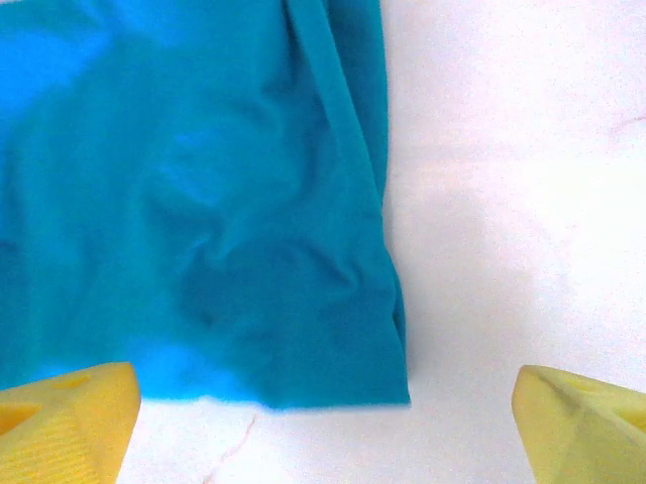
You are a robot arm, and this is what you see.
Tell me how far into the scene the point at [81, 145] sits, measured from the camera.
About 0.194 m from the camera.

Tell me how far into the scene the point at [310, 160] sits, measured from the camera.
About 0.164 m from the camera.

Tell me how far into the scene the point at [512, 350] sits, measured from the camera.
About 0.160 m from the camera.

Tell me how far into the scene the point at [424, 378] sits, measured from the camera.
About 0.171 m from the camera.

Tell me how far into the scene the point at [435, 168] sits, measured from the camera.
About 0.165 m from the camera.

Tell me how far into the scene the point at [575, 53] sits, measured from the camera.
About 0.149 m from the camera.

